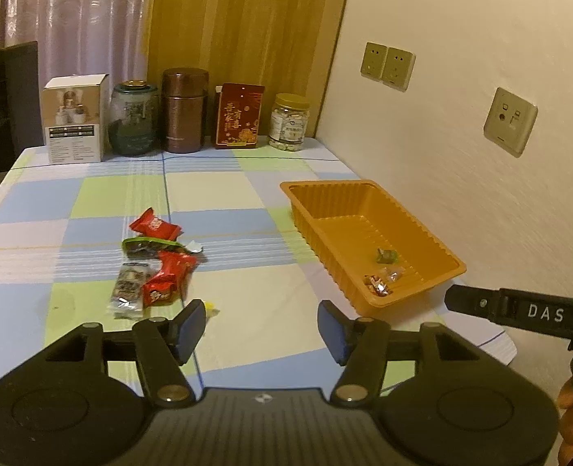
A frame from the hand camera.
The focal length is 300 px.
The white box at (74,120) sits 19.4 in from the camera.
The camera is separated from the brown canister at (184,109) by 24.5 in.
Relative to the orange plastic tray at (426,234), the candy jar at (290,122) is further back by 10.6 in.
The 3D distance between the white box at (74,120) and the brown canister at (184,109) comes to 9.9 in.
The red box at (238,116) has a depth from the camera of 27.1 in.
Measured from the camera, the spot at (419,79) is 21.0 in away.
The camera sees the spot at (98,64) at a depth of 43.7 in.
